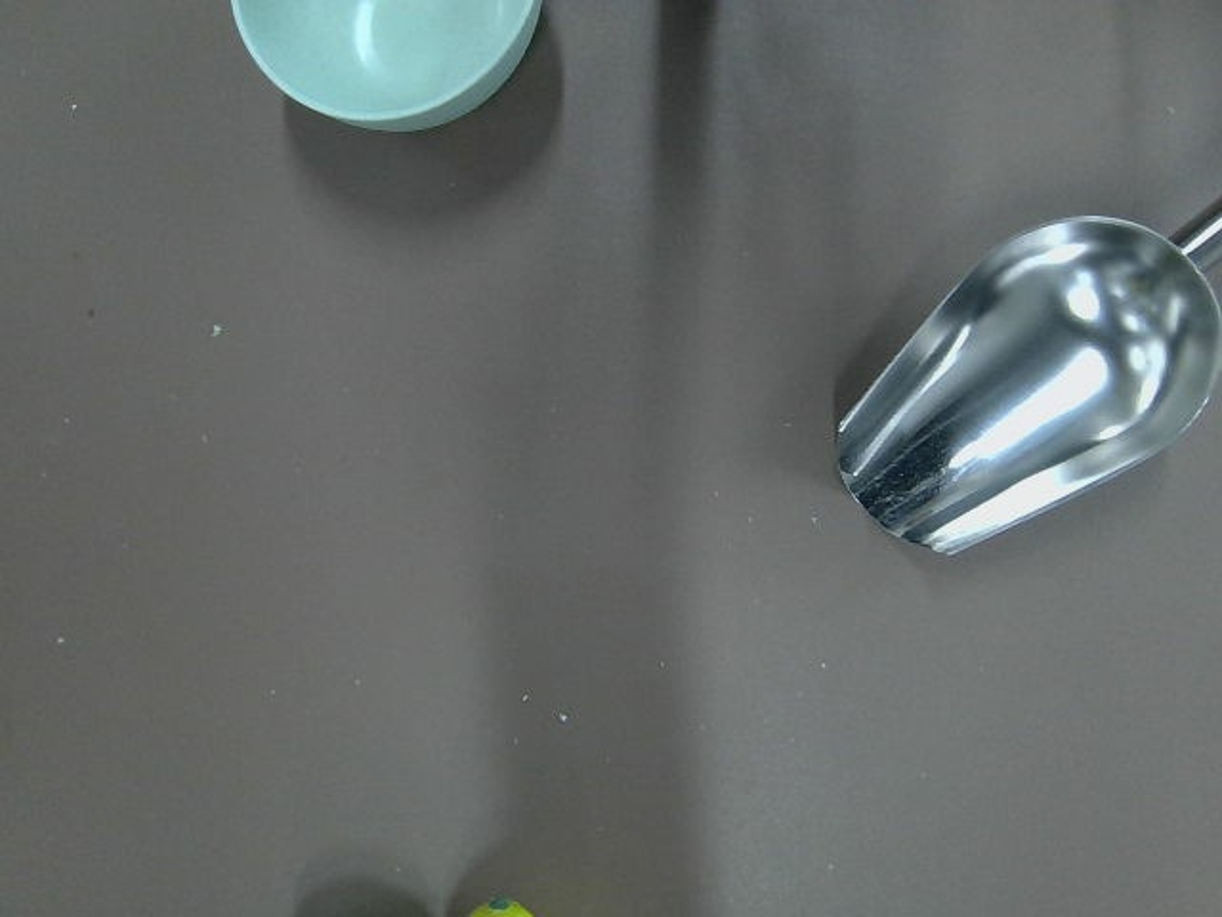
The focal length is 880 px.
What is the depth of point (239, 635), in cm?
42.3
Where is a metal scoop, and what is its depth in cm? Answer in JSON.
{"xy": [1066, 362], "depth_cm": 34.7}
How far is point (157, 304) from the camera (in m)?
0.43
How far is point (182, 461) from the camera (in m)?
0.43
